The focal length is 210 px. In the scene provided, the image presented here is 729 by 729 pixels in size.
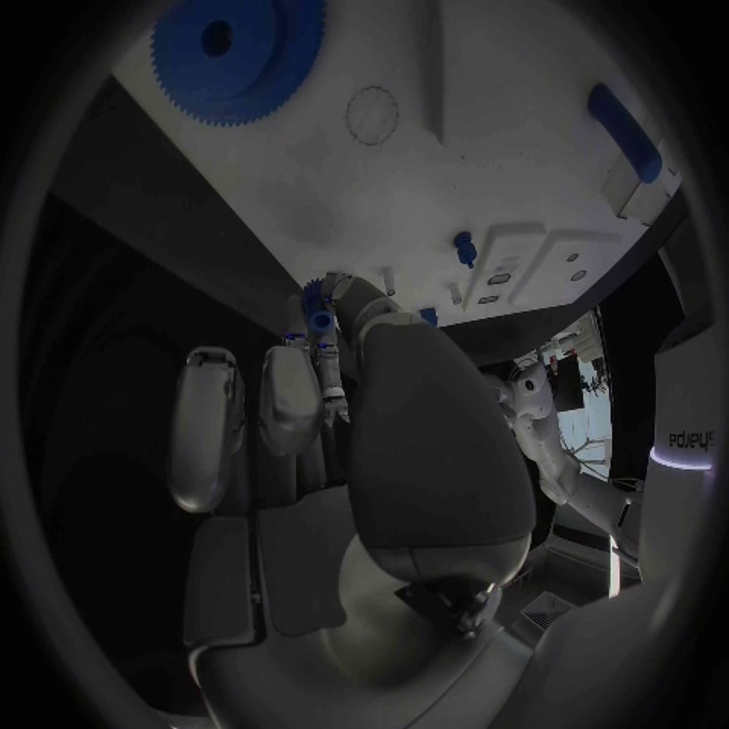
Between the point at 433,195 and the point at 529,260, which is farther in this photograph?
the point at 529,260

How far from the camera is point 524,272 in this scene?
0.524 feet

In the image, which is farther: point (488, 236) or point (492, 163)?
point (488, 236)

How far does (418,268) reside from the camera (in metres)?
0.17

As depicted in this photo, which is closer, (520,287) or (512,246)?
(512,246)

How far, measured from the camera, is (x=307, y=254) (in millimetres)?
138

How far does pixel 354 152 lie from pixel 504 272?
0.17 m

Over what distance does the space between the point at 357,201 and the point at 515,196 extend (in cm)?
10.7

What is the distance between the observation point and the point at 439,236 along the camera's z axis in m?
0.13

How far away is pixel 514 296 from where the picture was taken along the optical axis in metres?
0.20

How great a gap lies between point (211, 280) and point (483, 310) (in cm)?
30.9

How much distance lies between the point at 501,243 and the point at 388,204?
97 millimetres

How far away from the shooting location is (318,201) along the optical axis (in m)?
0.10

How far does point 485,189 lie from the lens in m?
0.10

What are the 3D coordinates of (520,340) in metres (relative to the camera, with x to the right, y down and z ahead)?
(0.391, -0.046, 0.406)

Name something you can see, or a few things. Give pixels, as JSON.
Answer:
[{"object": "board", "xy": [456, 137]}, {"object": "large gear", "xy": [236, 52]}]

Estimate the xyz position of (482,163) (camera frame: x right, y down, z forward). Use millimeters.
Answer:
(68, -90, 80)

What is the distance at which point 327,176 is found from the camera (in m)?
0.09
